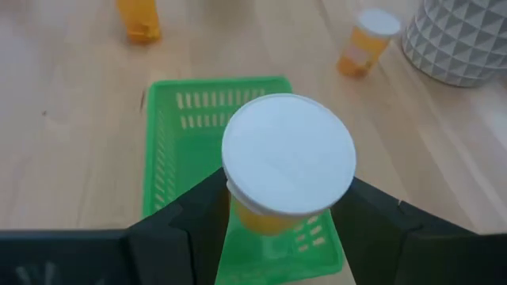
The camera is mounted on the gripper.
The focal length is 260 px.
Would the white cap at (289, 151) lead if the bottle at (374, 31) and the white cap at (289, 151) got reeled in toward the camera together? Yes.
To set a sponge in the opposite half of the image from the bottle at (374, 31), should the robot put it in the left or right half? Left.
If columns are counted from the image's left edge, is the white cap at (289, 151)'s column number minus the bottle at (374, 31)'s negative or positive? Negative.
